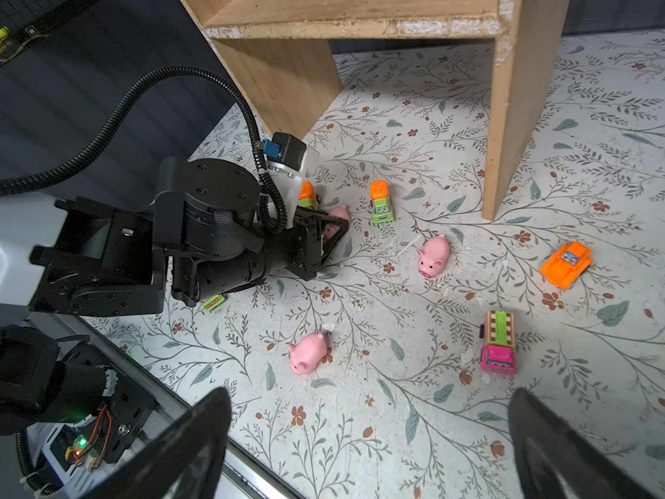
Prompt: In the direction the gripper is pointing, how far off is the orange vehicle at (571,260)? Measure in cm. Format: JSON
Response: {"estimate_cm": 17.3}

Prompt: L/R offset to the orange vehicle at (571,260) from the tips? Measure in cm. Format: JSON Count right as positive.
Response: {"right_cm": 20.1}

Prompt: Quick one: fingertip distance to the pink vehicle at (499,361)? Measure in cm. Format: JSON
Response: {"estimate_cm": 20.2}

